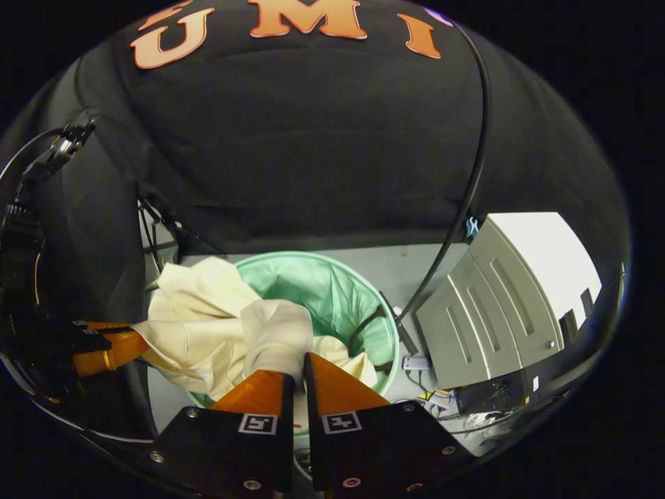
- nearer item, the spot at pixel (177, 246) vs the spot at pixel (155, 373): spot at pixel (155, 373)
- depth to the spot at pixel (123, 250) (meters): 0.638
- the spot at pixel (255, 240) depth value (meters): 1.104
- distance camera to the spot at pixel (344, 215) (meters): 1.074
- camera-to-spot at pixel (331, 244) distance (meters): 1.152
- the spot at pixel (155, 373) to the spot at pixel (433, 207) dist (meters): 1.602
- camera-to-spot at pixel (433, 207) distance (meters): 1.095
